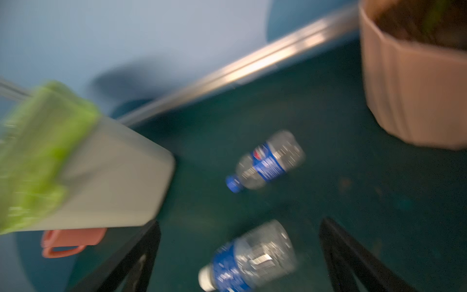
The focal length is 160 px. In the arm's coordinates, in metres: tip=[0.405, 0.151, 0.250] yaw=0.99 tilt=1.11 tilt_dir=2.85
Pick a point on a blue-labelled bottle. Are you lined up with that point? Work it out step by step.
Blue-labelled bottle: pixel (279, 155)
Spot straight below the gripper: (304, 236)
Gap right in the picture ≈ -0.006 m
Gap up in the picture ≈ 0.115 m
Picture right, in the arm's axes = (cos(yaw), sin(yaw)) = (cos(0.99), sin(0.99)) = (0.549, 0.836)
Picture up, in the arm's axes = (-sin(yaw), cos(yaw)) = (-0.836, 0.549)
Move = gap right × picture right + gap up × picture up = -0.006 × (0.549, 0.836) + 0.115 × (-0.836, 0.549) = (-0.099, 0.058) m
Goal = tip + move = (0.405, 0.151) + (-0.099, 0.058) = (0.306, 0.209) m
Distance to move = √((-0.099)² + 0.058²) = 0.115 m
Lined up (within 0.02 m)? 0.115 ≥ 0.02, so no
